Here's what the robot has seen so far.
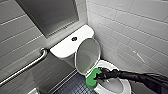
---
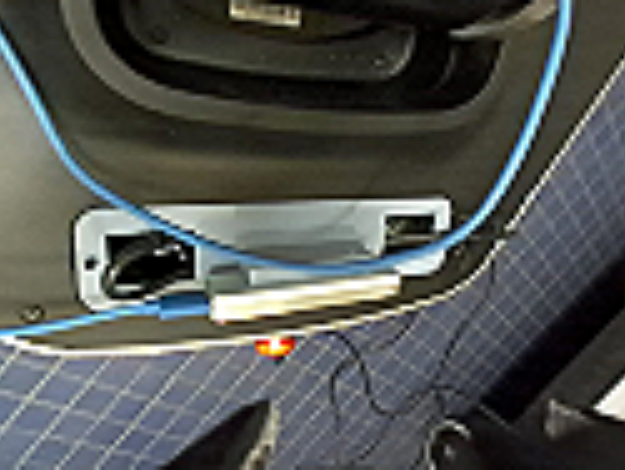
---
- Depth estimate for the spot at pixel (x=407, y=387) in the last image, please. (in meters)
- 0.91 m
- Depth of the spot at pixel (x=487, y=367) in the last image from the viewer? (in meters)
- 0.99 m
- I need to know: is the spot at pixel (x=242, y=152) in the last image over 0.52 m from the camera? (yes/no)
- no
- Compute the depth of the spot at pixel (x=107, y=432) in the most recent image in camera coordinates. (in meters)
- 0.66 m
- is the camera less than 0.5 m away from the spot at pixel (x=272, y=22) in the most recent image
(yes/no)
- yes
